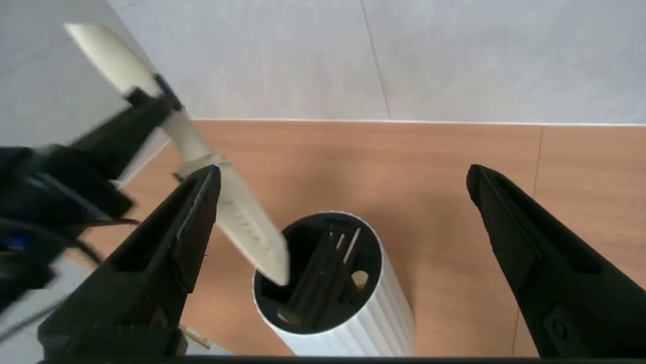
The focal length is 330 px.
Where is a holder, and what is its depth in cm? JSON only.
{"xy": [338, 298], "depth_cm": 32.6}
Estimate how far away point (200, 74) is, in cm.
96.0
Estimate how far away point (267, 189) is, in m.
0.78
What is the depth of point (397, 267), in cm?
51.2
